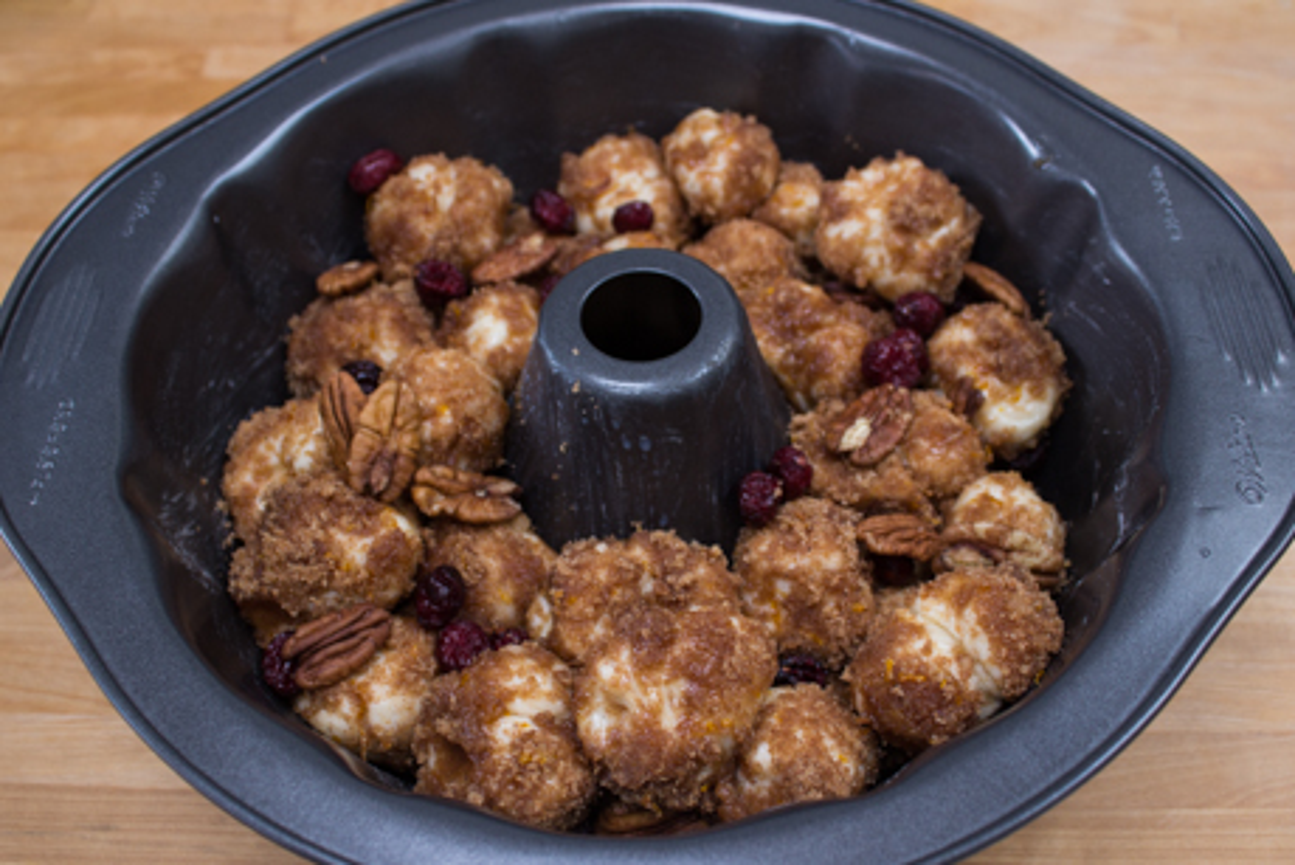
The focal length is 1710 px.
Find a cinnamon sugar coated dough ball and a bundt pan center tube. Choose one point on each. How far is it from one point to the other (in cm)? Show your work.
Cinnamon sugar coated dough ball: at (952, 655), depth ≈ 39.6 cm
Bundt pan center tube: at (643, 404), depth ≈ 41.6 cm
Offset in the image plane ≈ 9.2 cm
Depth offset = 41.6 - 39.6 = 2.0 cm
Distance = √(offset in the image plane² + depth offset²) = √(9.2² + 2.0²) = 9.4 cm
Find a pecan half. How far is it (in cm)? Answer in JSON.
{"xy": [384, 443], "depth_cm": 42.6}
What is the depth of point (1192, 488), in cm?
39.3
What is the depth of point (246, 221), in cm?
46.3
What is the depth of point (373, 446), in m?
0.425
